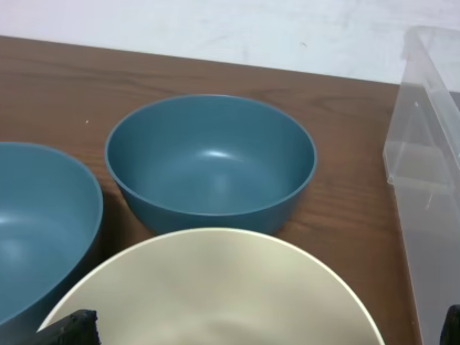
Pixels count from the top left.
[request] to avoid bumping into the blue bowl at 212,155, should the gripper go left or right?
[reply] Right.
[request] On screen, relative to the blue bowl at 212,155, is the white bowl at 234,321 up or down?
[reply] Down.
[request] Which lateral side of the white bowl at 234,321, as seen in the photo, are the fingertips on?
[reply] Right.
